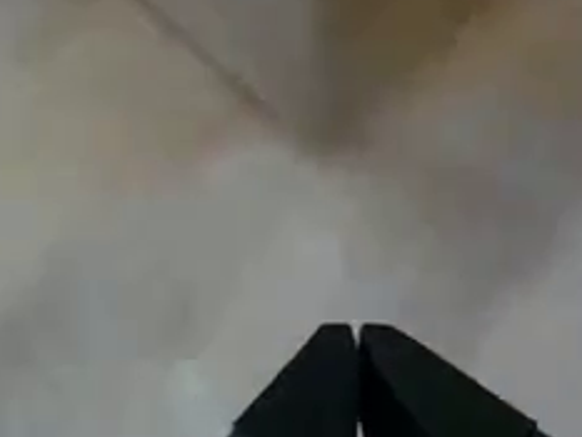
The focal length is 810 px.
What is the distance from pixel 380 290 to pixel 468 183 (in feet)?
0.121

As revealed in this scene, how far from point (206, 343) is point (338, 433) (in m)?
0.126

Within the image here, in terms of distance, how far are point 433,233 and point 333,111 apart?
41mm

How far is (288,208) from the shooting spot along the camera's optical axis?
0.206m

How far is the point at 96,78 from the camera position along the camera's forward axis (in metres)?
0.215

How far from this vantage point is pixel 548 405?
0.194 m

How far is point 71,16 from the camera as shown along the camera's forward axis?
220 millimetres

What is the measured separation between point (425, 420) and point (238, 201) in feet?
0.443

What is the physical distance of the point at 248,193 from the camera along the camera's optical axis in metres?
0.207

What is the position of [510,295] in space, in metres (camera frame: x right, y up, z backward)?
(0.054, -0.019, -0.201)

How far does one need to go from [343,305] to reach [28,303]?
7.7cm

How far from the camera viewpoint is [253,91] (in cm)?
21.6

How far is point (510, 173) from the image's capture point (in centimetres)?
21.1

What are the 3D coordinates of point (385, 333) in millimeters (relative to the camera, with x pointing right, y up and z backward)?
(12, -15, -104)

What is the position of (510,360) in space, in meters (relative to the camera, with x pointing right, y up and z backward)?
(0.053, -0.035, -0.197)

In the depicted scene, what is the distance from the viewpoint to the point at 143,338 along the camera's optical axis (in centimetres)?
19.6

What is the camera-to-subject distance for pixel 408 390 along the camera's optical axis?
84 mm
